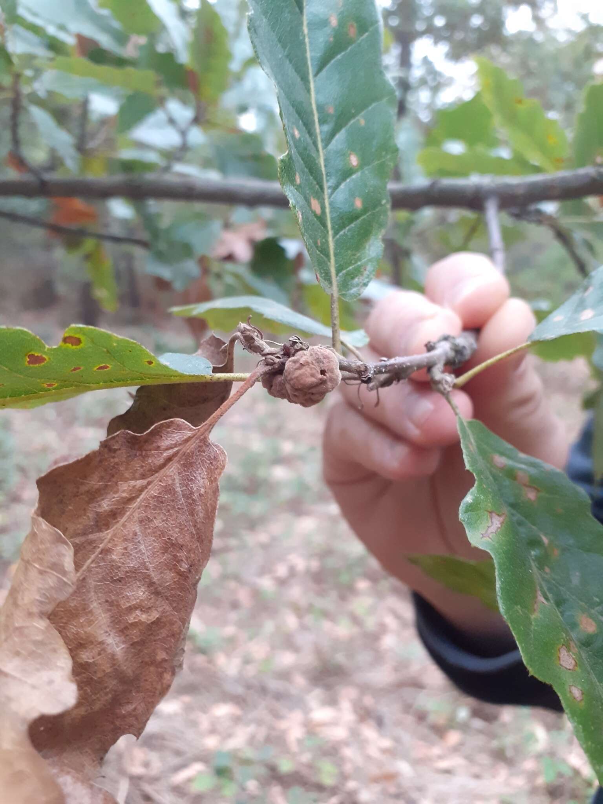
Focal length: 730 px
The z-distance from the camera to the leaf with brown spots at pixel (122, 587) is 17.8 cm.
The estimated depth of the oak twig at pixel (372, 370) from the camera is 20.1 cm.
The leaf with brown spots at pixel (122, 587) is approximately 4.3 cm in width.
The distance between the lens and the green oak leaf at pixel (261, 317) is 24.9 cm.
